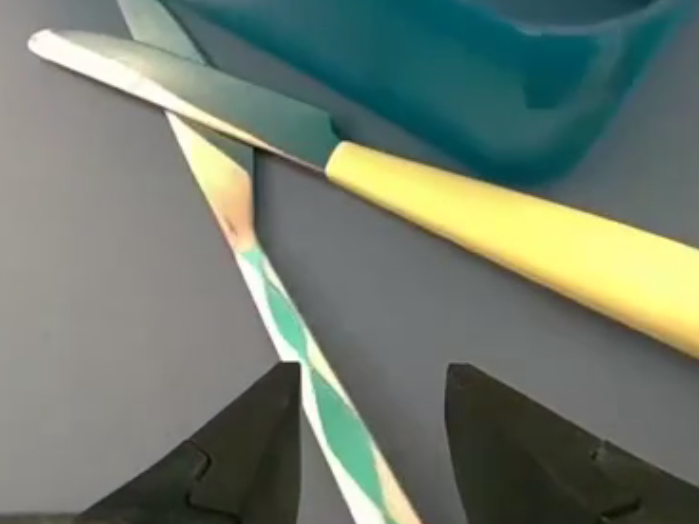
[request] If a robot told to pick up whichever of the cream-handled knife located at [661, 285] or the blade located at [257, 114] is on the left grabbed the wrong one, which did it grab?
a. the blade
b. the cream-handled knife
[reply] b.
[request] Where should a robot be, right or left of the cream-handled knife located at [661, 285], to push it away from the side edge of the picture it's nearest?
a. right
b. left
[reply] a.
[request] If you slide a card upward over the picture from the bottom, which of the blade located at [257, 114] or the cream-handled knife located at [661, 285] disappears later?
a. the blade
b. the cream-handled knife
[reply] a.
